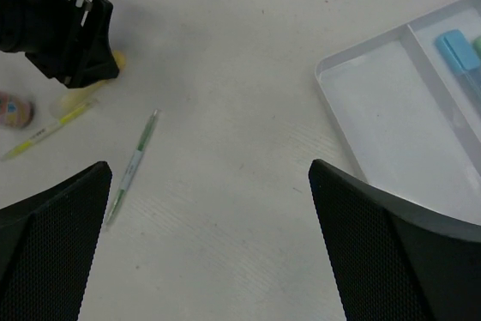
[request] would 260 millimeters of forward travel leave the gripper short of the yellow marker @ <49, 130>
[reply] no
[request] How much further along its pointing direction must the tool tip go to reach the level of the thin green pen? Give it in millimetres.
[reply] 113 millimeters
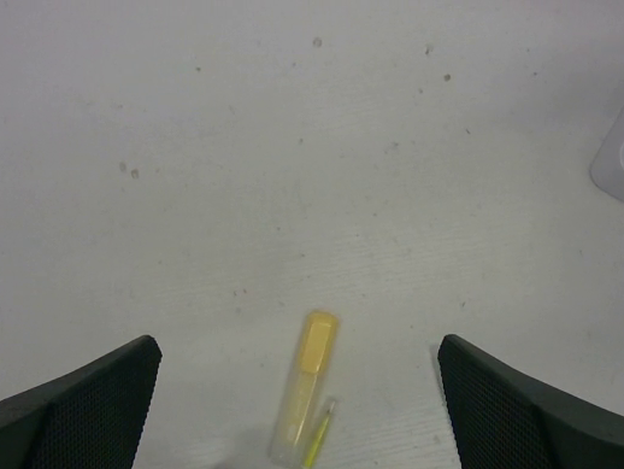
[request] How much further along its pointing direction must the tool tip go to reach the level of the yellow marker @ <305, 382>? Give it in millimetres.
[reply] 99 millimeters
